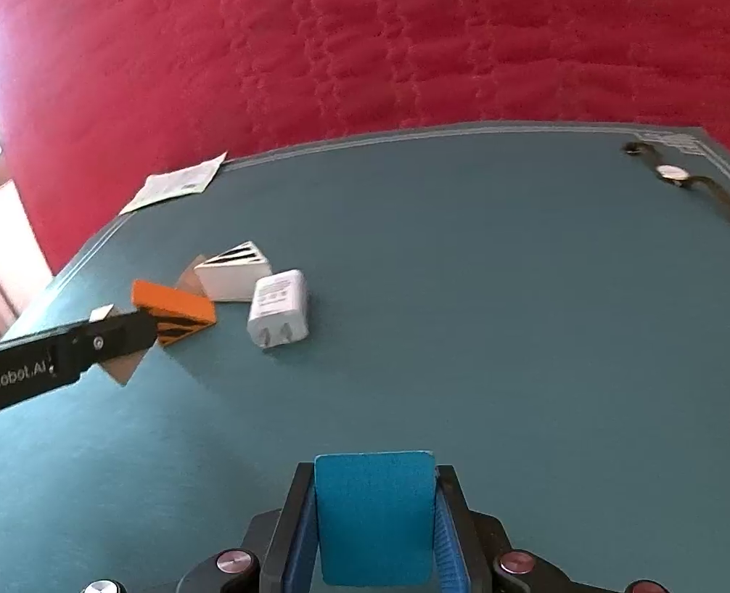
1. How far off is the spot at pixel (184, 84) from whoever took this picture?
Roughly 562 mm from the viewpoint.
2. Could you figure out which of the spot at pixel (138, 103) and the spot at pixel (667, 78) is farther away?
It would be the spot at pixel (138, 103).
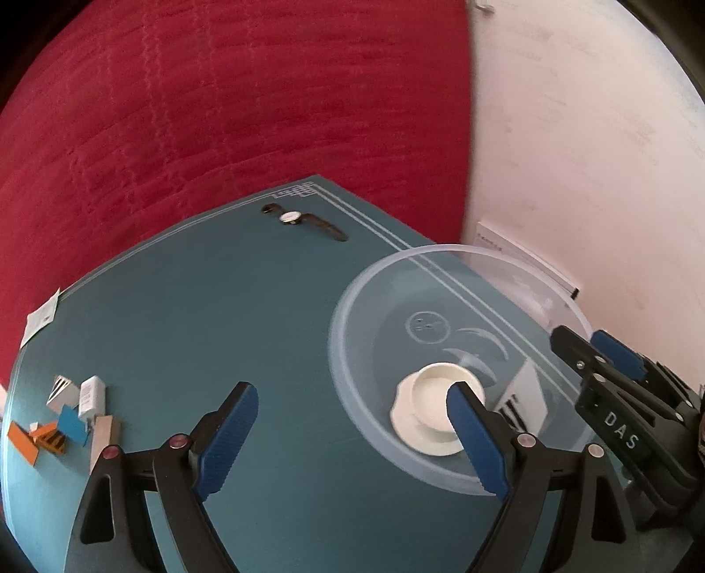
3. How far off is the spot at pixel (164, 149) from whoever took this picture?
Roughly 342 mm from the viewpoint.
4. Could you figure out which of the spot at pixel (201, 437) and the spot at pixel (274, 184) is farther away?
It would be the spot at pixel (274, 184).
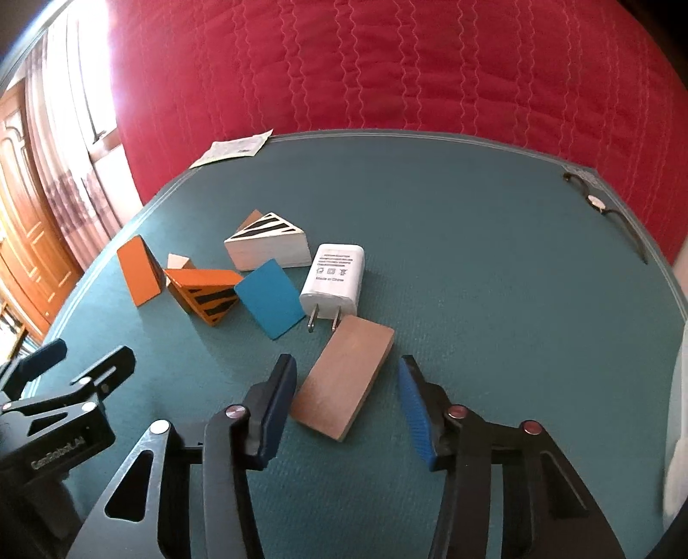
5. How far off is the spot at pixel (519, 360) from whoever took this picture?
Roughly 120 mm from the viewpoint.
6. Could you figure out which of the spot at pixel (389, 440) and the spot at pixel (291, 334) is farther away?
It would be the spot at pixel (291, 334).
